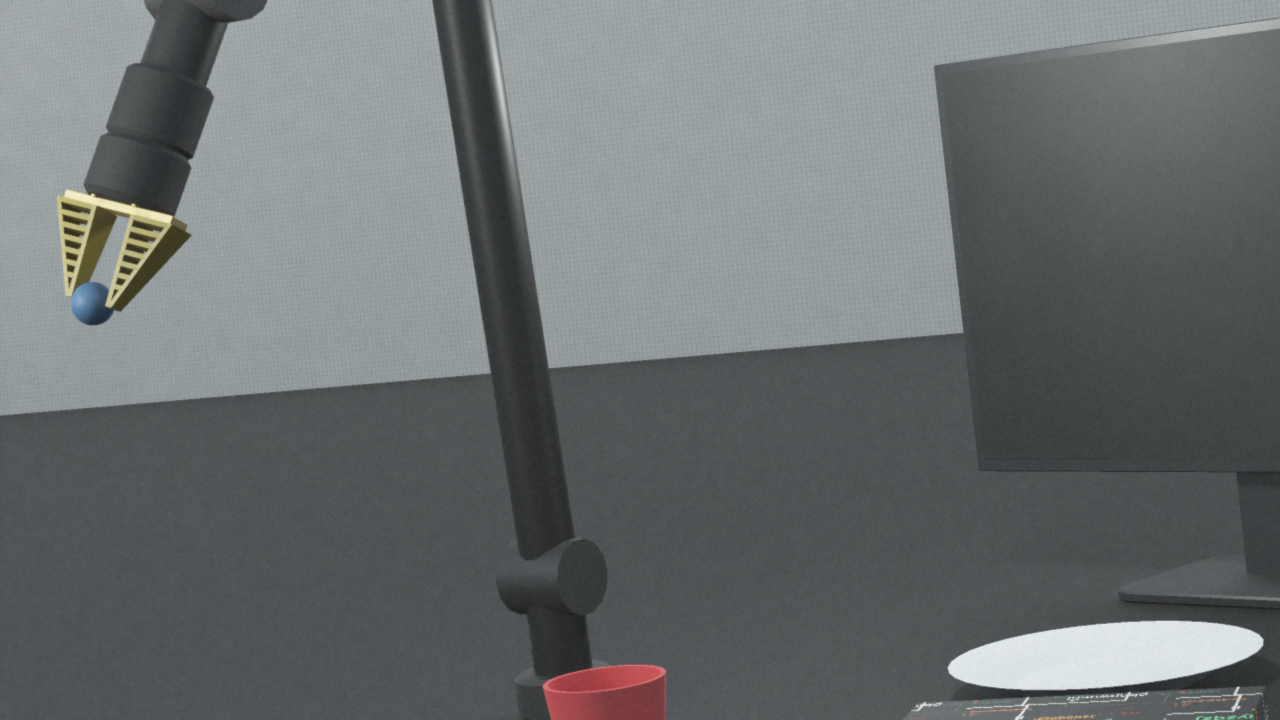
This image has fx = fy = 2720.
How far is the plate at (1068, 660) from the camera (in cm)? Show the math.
Actual size ≈ 22.7 cm
Opposite edges: (949, 666), (1256, 651)
Apparent size = √((1256 − 949)² + (666 − 651)²) = 307 px
Distance from the camera = focal length × actual size / apparent size = 2720 × 22.7 / 307 = 201.1 cm
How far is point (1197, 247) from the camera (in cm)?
231.4
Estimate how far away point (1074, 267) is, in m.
2.411
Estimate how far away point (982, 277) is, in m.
2.489
